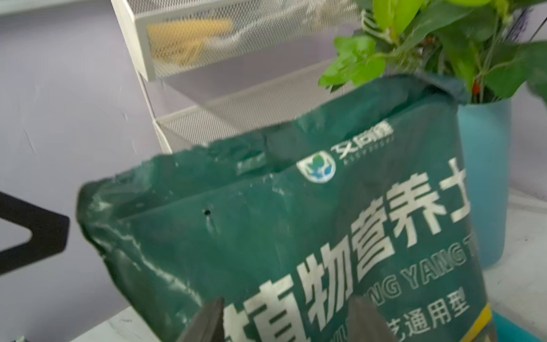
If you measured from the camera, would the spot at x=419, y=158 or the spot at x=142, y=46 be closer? the spot at x=419, y=158
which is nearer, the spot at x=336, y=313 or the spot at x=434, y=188 the spot at x=336, y=313
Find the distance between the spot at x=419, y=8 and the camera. approx. 24.0 cm
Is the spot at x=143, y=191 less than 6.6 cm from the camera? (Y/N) N
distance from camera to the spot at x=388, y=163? approx. 16.5 cm
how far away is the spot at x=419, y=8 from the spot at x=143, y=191 approx. 24.3 cm
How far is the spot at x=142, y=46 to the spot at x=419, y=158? approx. 24.6 cm
